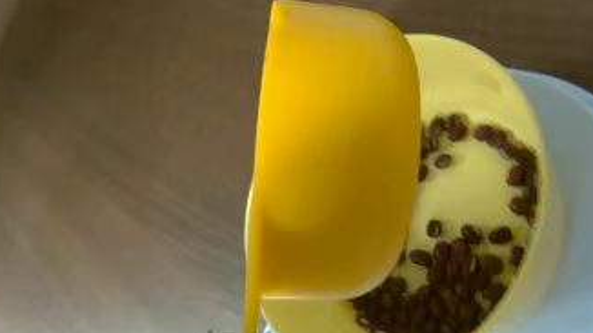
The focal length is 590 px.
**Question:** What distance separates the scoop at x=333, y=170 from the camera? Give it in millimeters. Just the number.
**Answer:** 102

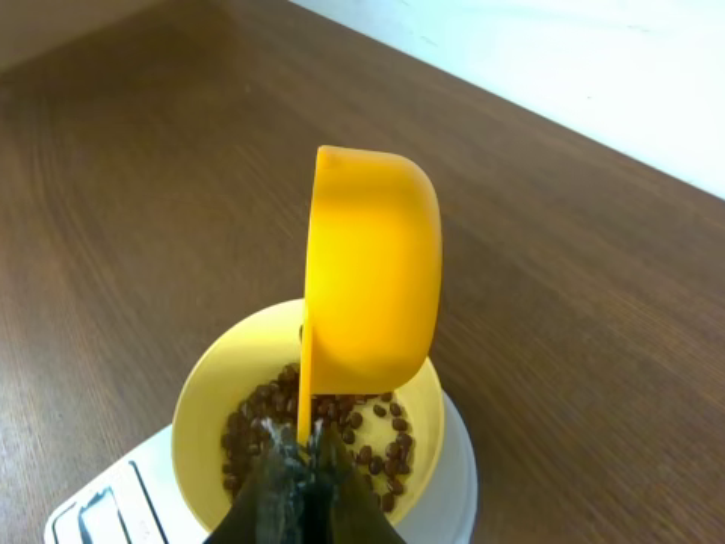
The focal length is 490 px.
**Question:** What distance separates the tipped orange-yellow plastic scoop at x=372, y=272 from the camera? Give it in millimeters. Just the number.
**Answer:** 101

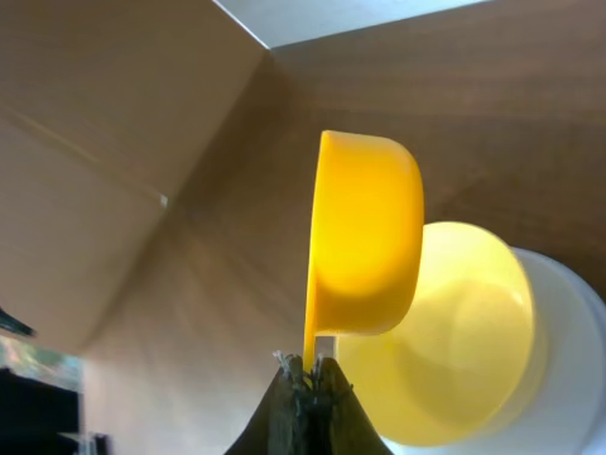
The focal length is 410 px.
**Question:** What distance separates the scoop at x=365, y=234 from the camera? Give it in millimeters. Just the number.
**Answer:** 100

